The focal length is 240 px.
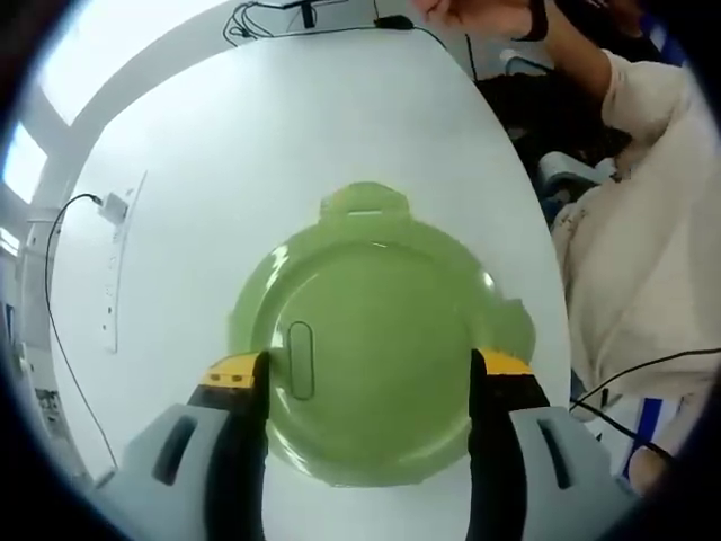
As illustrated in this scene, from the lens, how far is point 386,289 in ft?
0.412

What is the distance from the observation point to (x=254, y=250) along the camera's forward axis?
208 mm

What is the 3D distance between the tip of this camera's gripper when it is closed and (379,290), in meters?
0.035

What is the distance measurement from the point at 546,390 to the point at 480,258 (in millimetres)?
164

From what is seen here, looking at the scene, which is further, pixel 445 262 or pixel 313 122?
pixel 313 122

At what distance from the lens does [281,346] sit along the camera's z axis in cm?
11.7

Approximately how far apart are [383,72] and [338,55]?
0.113 metres

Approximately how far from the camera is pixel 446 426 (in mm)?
102

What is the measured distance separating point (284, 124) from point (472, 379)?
32.2 cm

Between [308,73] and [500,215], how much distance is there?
36.2 cm

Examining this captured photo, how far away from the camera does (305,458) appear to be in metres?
0.096

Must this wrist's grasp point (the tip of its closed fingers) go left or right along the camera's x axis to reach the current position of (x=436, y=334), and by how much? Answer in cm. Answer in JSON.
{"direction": "right", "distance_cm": 3.9}

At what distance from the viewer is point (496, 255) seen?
0.678 ft

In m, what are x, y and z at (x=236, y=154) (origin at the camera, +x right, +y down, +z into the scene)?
(-0.165, -0.130, 0.245)

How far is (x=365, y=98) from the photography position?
271 millimetres

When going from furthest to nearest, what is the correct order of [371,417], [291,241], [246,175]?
[246,175] > [291,241] > [371,417]

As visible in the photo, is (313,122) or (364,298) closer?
(364,298)

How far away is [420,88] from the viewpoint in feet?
0.921

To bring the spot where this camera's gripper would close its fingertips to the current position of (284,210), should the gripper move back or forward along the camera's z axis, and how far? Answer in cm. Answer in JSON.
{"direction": "forward", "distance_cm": 9.6}

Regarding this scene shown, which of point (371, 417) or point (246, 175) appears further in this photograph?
point (246, 175)

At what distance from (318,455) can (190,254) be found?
229 mm

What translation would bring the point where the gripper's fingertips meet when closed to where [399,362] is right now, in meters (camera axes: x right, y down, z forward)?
(0.019, 0.004, -0.009)

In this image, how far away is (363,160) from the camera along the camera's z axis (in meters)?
0.237

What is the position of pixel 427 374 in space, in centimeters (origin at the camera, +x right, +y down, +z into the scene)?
(3.1, 6.1, 11.2)

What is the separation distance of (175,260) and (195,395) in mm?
209

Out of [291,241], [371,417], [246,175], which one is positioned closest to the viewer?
[371,417]

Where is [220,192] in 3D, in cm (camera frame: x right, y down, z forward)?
(-17.0, -7.7, 22.9)
